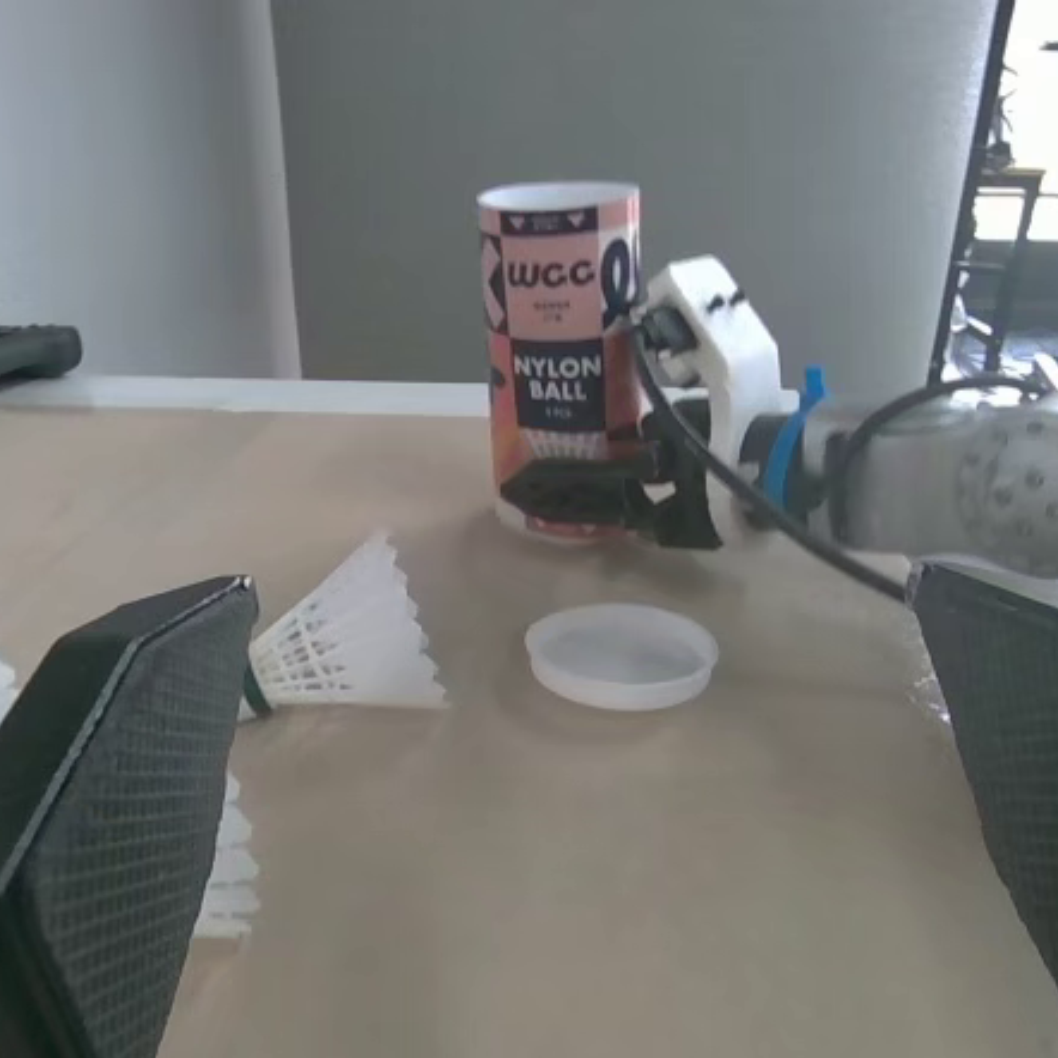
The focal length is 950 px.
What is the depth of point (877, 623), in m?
0.370
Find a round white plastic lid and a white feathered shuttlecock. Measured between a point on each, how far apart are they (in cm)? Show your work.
Round white plastic lid: pixel (613, 657), depth ≈ 34.4 cm
White feathered shuttlecock: pixel (230, 896), depth ≈ 23.8 cm
Gap across the image ≈ 12.0 cm
Depth gap = 34.4 - 23.8 = 10.6 cm
Total distance = sqrt(gap across the image^2 + depth gap^2) = sqrt(12.0^2 + 10.6^2) = 16.0 cm
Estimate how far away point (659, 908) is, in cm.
23.5
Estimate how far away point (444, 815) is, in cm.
26.8
